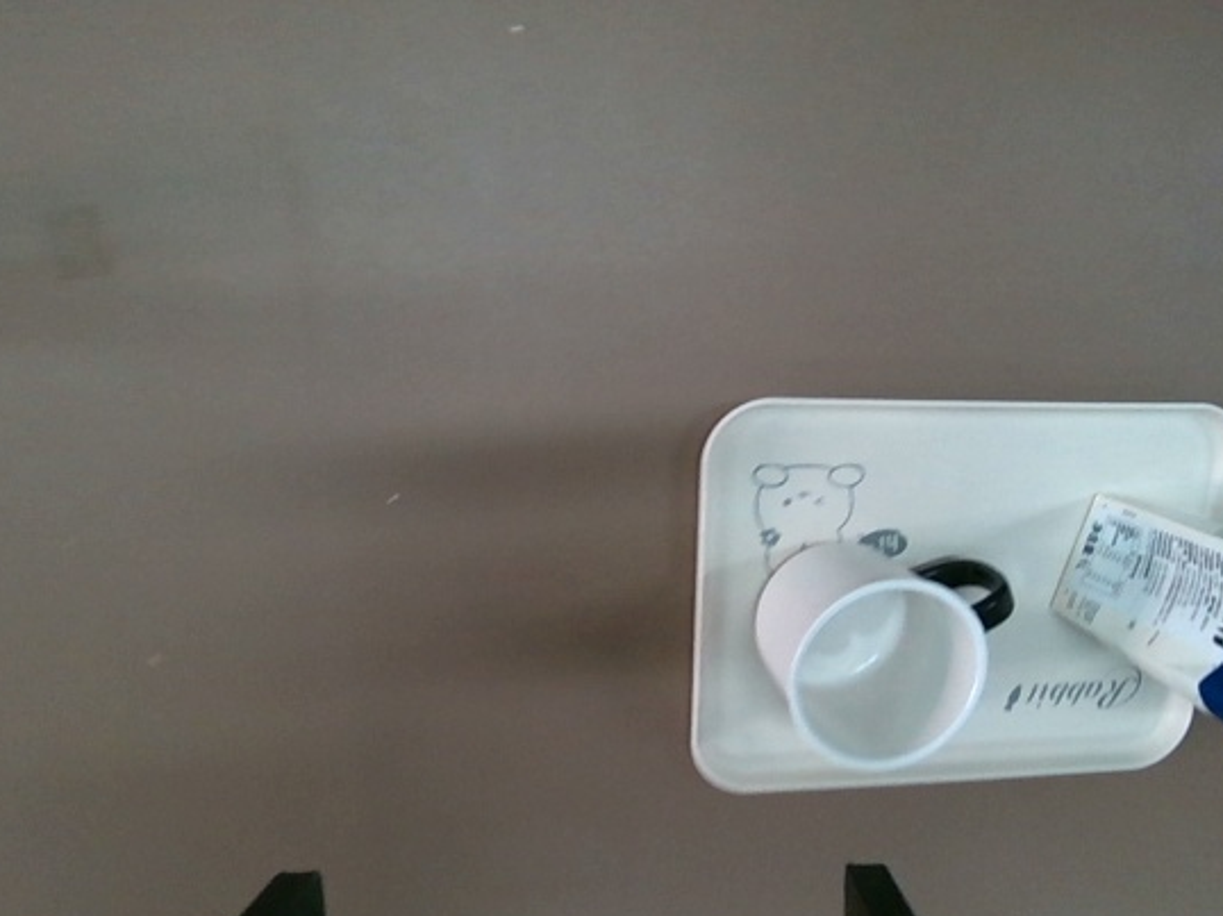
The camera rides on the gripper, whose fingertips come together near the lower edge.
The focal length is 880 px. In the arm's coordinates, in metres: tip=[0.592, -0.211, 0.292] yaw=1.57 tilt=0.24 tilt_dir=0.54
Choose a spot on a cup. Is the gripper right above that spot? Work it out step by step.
Cup: at (889, 669)
Going straight down, the gripper lands at: (549, 511)
Gap right in the picture ~ 0.183 m
Gap up in the picture ~ -0.100 m
Picture right, in the arm's axes = (cos(yaw), sin(yaw)) = (cos(1.57), sin(1.57)) = (0.001, 1.000)
Picture up, in the arm's axes = (-sin(yaw), cos(yaw)) = (-1.000, 0.001)
Move = gap right * picture right + gap up * picture up = 0.183 * (0.001, 1.000) + (-0.100) * (-1.000, 0.001) = (0.100, 0.183) m
Goal = tip + move = (0.592, -0.211) + (0.100, 0.183) = (0.692, -0.028) m
Distance to move = sqrt(0.100**2 + 0.183**2) = 0.209 m
Lined up (within 0.02 m)? 0.209 >= 0.02, so no
